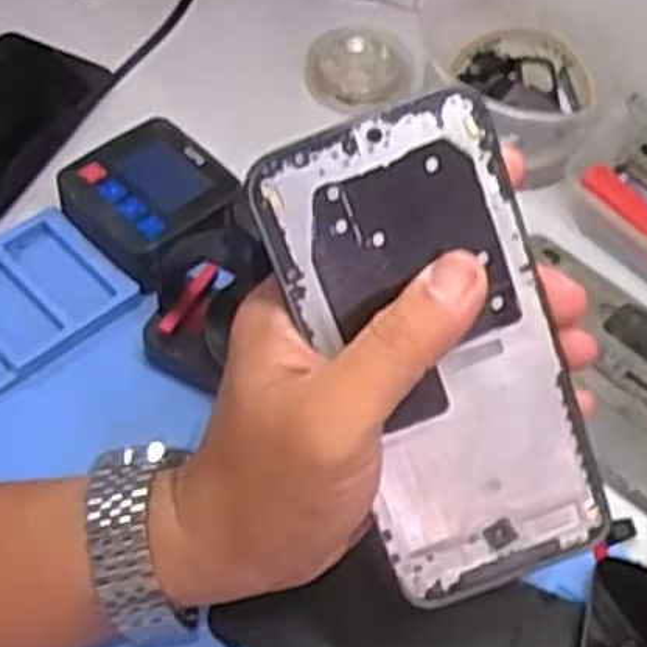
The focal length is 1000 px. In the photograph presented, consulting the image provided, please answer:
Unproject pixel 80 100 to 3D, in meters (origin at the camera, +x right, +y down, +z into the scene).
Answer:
(-0.139, -0.127, 0.580)

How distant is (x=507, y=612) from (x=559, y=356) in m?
0.135

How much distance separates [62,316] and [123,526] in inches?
6.39

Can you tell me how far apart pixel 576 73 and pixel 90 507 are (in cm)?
37.8

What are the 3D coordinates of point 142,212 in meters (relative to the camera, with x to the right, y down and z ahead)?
(-0.085, -0.052, 0.471)

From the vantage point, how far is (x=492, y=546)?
33.4 cm

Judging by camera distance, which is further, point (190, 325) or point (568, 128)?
point (568, 128)

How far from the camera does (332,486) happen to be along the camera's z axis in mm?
285

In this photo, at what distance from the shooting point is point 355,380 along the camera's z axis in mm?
284

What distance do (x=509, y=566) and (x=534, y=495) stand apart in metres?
0.028

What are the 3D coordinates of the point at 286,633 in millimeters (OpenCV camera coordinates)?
(-14, 123, 390)

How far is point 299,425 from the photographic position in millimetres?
283

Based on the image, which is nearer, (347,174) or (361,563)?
(347,174)

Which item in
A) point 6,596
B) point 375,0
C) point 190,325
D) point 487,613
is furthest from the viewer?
point 375,0

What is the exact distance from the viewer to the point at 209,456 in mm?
309

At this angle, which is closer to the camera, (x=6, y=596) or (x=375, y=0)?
(x=6, y=596)

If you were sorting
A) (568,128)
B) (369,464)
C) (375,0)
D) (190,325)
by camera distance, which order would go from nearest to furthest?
(369,464) < (190,325) < (568,128) < (375,0)

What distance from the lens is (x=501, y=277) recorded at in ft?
1.009

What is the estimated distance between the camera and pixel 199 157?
501 millimetres

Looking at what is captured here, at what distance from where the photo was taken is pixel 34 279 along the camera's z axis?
1.582 ft

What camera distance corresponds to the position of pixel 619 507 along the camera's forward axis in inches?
17.15

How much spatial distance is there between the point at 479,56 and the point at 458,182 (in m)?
0.317
